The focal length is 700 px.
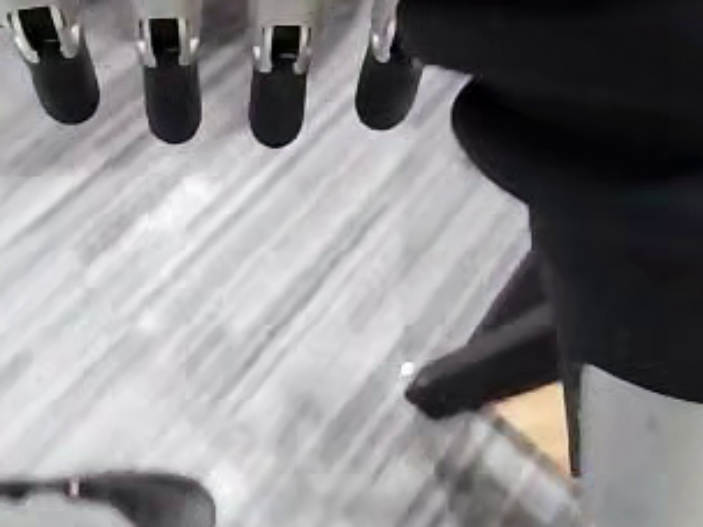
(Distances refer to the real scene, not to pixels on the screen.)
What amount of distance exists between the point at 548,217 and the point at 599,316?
1.2 cm

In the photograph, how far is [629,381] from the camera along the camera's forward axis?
78mm

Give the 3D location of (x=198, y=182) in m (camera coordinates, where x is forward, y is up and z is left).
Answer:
(0.590, 0.070, 0.131)

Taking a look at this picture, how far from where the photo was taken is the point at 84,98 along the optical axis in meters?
0.16

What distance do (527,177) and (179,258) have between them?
0.52 m

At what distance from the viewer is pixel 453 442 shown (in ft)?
1.88

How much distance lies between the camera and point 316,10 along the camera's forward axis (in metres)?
0.14

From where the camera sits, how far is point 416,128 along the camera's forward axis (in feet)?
2.26

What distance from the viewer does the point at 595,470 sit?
0.310 ft

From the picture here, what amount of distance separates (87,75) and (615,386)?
125mm

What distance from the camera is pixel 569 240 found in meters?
0.07

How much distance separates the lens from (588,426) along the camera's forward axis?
90 millimetres

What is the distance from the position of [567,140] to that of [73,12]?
0.11 metres

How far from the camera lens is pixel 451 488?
21.89 inches

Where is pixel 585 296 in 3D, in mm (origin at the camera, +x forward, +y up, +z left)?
(70, -3, -22)

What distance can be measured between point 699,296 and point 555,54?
25mm

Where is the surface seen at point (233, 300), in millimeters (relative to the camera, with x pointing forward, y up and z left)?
(559, -30, 96)
